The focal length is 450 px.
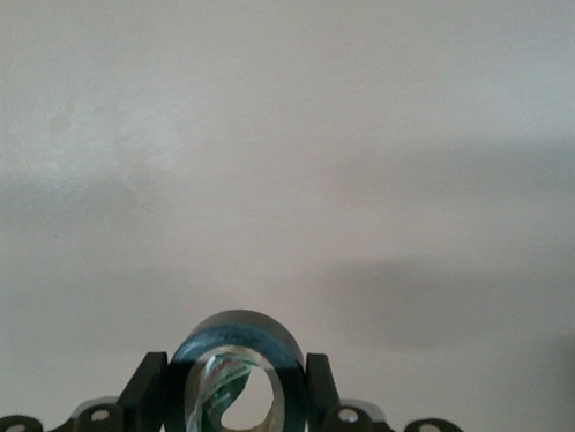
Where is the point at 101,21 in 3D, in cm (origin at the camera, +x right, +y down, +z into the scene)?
(-11.4, -11.9, 26.8)

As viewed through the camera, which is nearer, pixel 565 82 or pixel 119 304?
pixel 565 82

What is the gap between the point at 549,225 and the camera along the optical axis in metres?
0.265

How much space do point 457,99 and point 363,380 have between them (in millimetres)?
179

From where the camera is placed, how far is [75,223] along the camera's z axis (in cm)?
28.6

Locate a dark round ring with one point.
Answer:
[232, 395]

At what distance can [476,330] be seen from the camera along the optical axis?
27.6 centimetres

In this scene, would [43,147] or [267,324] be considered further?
[43,147]

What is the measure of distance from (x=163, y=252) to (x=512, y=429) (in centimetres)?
24.6

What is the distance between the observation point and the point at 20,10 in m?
0.271

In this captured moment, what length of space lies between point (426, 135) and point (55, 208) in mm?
237

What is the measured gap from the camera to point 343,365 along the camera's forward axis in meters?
0.285

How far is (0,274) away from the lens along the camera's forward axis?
29.5 centimetres

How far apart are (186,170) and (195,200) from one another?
1.9cm

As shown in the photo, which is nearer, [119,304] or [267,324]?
[267,324]

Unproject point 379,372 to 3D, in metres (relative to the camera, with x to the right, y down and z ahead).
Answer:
(0.058, 0.099, 0.284)

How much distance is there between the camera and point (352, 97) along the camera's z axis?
264 millimetres

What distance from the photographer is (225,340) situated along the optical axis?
14.2 cm
